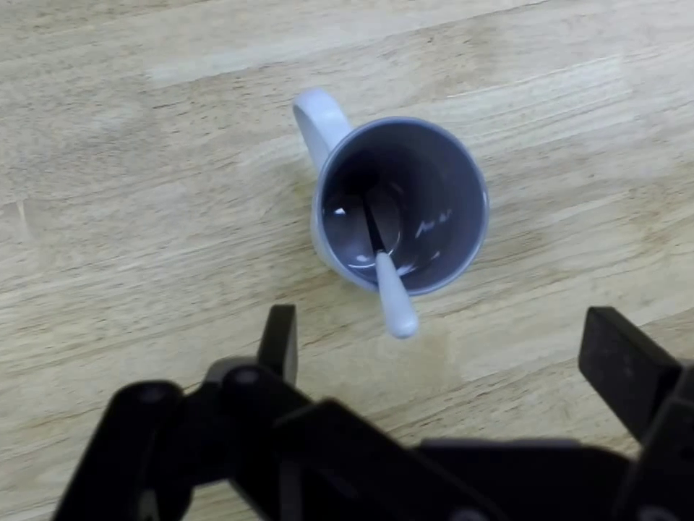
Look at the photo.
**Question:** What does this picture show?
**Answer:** It shows a pale mug with a utensil standing in it, viewed from above with a black gripper in the foreground.

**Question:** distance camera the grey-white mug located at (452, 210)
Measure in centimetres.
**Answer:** 28.3 cm

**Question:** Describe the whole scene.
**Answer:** A pale mug is seen from above on a light wooden surface, with its handle pointing toward the upper left. A utensil with a whitish handle and a dark shaft rests inside it, its handle sticking out over the rim. The black parts of a gripper fill the bottom of the view.

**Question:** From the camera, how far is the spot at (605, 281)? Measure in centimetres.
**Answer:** 40.2 cm

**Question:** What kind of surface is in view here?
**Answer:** It is a light-coloured surface with wood grain.

